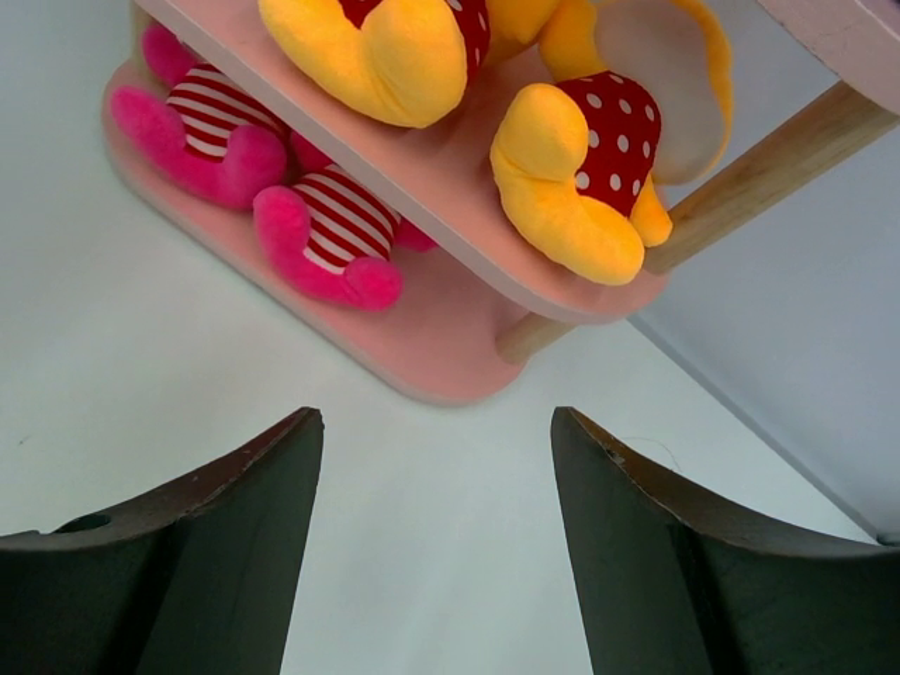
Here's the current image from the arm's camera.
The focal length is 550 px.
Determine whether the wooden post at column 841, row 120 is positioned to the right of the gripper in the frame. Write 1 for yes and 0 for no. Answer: 1
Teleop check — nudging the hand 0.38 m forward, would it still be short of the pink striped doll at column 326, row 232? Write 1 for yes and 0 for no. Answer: 0
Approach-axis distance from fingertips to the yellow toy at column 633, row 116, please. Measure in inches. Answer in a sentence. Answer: Counting only the direction the gripper points, the yellow toy at column 633, row 116 is ahead of the jaw tips by 7 in.
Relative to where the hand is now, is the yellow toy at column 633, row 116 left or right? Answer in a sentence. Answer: The yellow toy at column 633, row 116 lies to the gripper's right.
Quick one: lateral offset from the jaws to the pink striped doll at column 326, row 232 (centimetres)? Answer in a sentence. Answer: Centering the tool tip on the pink striped doll at column 326, row 232 calls for a sideways translation of 8 cm to the left.
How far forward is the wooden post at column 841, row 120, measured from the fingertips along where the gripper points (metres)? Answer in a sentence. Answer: The forward offset of the wooden post at column 841, row 120 from the gripper's fingertips along the approach axis is 0.14 m.
